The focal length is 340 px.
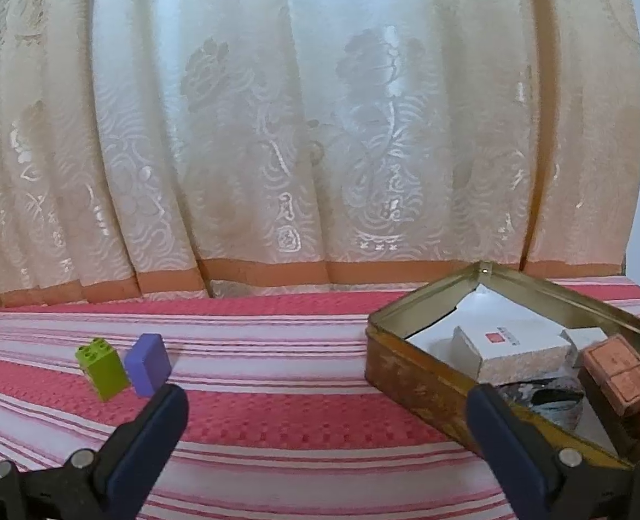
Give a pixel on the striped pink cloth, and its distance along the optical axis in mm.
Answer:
(292,410), 222 mm

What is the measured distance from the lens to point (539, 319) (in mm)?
295

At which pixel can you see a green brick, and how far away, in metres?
(100,369), 0.217 metres

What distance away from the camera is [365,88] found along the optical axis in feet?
1.049

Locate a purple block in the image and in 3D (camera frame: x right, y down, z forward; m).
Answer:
(148, 363), at (-0.133, 0.077, 0.225)

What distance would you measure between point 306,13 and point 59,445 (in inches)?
18.45

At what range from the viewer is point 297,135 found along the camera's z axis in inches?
13.01

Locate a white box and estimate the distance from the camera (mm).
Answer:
(511, 355), 173 mm

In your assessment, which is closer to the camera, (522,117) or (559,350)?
(559,350)

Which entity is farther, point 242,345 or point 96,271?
point 96,271

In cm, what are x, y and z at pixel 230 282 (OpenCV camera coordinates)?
(-11.6, 2.7, 41.9)

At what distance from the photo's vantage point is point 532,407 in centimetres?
15.8

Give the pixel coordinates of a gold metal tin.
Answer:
(418, 388)

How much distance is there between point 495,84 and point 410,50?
0.370ft

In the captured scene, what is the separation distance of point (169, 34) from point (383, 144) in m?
0.292

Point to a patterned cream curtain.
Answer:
(281, 109)

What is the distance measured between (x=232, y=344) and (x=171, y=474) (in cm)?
15.1

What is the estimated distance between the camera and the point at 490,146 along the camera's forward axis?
0.350 m

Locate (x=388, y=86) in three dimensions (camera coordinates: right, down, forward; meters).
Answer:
(0.070, -0.184, 0.313)

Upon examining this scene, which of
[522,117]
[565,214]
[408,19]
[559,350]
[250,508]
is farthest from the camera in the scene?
[565,214]

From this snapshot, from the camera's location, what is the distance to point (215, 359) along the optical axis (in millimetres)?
281

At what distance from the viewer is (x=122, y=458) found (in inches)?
2.38

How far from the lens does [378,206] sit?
36.9 centimetres
